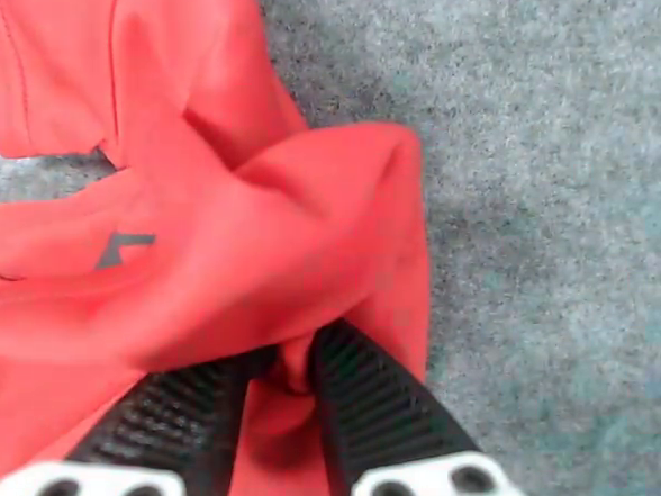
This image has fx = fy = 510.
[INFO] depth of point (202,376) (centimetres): 10.2
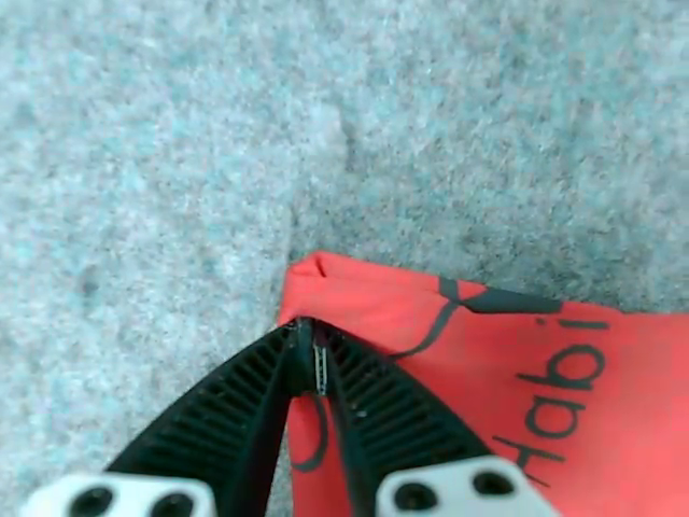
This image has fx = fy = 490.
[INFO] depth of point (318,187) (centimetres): 11.5
